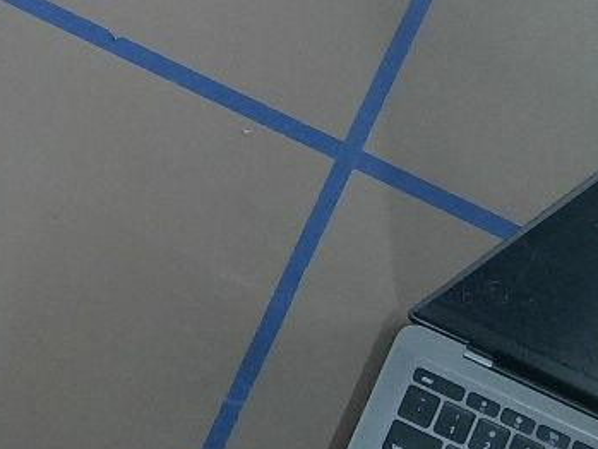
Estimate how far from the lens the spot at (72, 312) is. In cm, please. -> About 39.1 cm
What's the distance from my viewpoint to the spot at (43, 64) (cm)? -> About 38.7 cm
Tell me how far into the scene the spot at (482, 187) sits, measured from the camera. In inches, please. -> About 16.6 in
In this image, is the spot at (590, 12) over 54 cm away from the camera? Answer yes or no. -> No
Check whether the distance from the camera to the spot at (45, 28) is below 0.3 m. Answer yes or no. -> No
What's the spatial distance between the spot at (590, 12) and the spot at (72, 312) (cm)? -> About 30.8 cm
